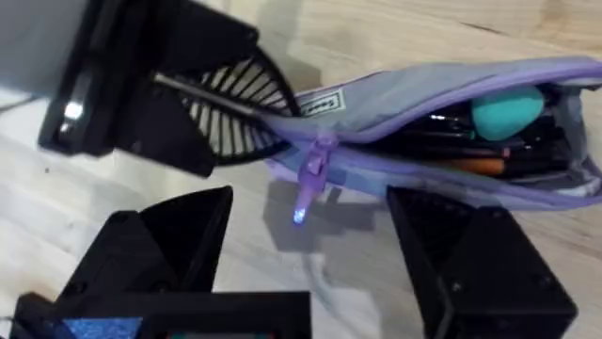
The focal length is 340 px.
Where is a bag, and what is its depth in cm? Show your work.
Position in the image: (356, 111)
Endpoints: (291, 147), (584, 132)
Size in the image = sqrt((584 - 291)^2 + (147 - 132)^2) = 293 px
Actual size ≈ 17.6 cm
Depth = focal length * actual size / size in the image = 340 * 17.6 / 293 = 20.4 cm
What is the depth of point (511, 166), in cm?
21.7
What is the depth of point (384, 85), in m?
0.214
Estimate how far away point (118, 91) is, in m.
0.163
